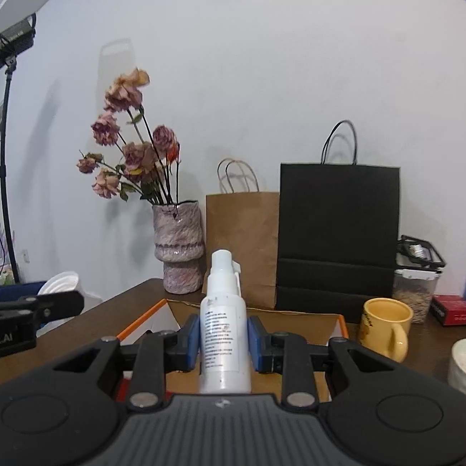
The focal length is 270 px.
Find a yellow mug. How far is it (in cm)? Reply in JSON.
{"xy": [385, 321], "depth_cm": 36.2}
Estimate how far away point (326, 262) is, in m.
0.513
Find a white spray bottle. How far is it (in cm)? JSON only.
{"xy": [226, 363], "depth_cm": 11.3}
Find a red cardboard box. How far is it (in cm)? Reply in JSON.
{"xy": [451, 309], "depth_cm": 41.0}
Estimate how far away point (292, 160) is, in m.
0.593
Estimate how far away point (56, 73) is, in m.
0.879
